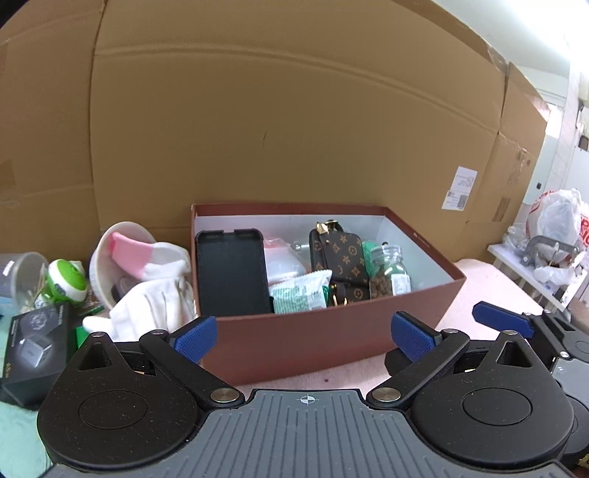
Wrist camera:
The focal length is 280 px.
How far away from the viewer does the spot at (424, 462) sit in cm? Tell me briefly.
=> Roughly 3.7 cm.
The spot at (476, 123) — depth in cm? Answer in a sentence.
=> It's roughly 39.4 cm from the lens.
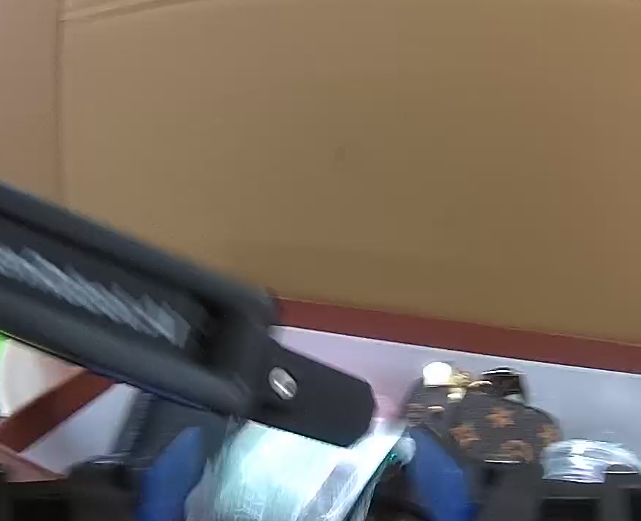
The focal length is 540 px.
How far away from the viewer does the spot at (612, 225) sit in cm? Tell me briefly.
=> Roughly 24.9 cm.
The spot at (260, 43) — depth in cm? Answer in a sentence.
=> It's roughly 29.0 cm from the lens.
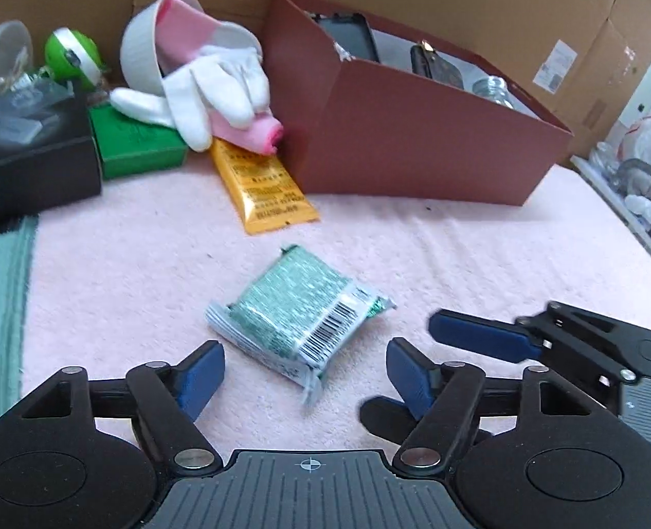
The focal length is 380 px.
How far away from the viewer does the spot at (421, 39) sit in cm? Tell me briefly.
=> Roughly 38.5 cm.
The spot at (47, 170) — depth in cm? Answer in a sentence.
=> It's roughly 17.2 cm from the lens.
